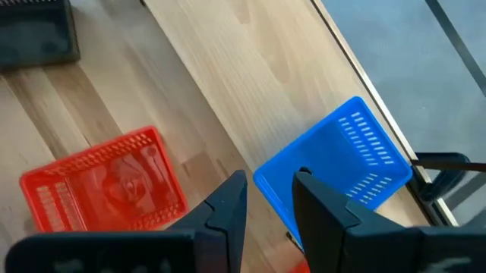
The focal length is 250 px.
**Question:** How far are the pincers' tips from the light wood shelf plank at <250, 52> (cm)? Roughly is fine.
**Answer:** It's 25 cm.

**Question:** Right or left: which way to slide the gripper toward the blue basket at <333, 164>?
**Answer:** It's right for the blue basket at <333, 164>.

**Question:** Relative to where the hand is now, is the red basket at <106, 186> left or right?
**Answer:** Left!

**Question:** vertical offset, wrist-cam image, gripper line to the red basket at <106, 186>
[cm] Roughly is fine.
**Answer:** I'd say 12 cm down.

**Question:** Along the gripper's pointing direction, how far is the fingertip plane from the red basket at <106, 186> (cm)? Roughly is fine.
**Answer:** Still 18 cm.

